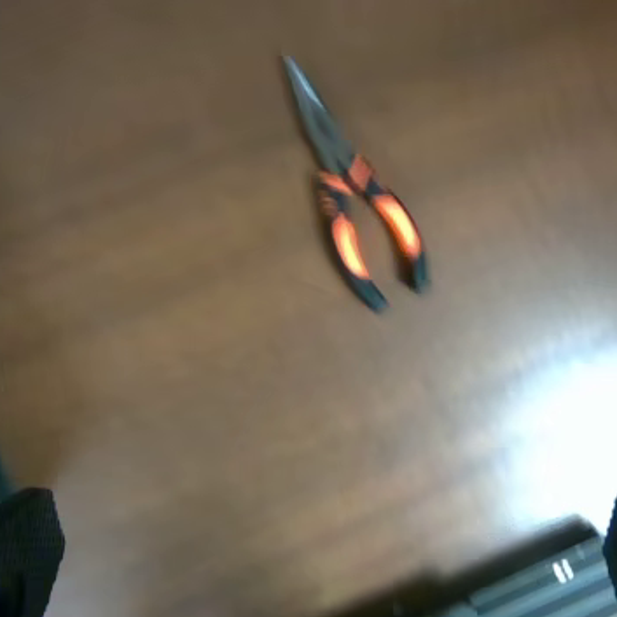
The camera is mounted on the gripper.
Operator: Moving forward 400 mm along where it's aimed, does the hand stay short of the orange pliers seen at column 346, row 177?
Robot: Nope
